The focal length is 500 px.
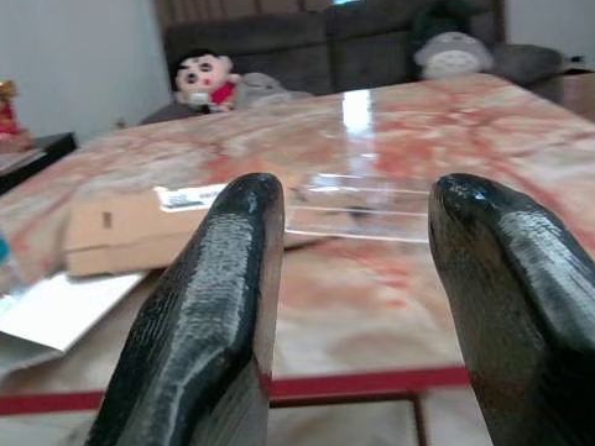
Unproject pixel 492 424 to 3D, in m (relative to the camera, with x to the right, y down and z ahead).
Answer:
(0.029, 0.030, 0.076)

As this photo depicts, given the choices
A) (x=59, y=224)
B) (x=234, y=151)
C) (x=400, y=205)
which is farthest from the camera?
(x=234, y=151)

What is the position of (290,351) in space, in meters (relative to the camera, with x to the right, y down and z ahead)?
(-0.006, 0.086, 0.339)

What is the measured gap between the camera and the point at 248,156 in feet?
2.561

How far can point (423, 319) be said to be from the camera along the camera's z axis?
349 millimetres

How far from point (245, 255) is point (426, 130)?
0.729 metres

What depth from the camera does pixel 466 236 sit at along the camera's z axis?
0.262 feet

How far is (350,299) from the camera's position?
38.3cm

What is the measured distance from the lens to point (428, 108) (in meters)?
0.874

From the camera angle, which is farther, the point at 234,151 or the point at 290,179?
the point at 234,151

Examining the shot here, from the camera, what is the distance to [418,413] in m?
0.850

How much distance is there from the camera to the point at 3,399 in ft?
1.139

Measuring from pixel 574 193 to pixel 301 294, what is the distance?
0.959 feet

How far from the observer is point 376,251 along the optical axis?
442mm

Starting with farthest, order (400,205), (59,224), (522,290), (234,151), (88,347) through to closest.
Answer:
(234,151), (59,224), (400,205), (88,347), (522,290)

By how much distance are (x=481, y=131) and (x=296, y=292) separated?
17.34 inches

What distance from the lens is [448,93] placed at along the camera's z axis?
0.956 m

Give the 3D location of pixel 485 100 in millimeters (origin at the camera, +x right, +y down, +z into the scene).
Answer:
(323, -211, 861)

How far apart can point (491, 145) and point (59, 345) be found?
0.550 meters

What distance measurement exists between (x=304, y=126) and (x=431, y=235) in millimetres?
813

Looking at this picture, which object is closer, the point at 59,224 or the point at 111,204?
the point at 111,204

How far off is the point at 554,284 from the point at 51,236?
2.096ft

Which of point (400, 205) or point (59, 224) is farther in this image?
point (59, 224)
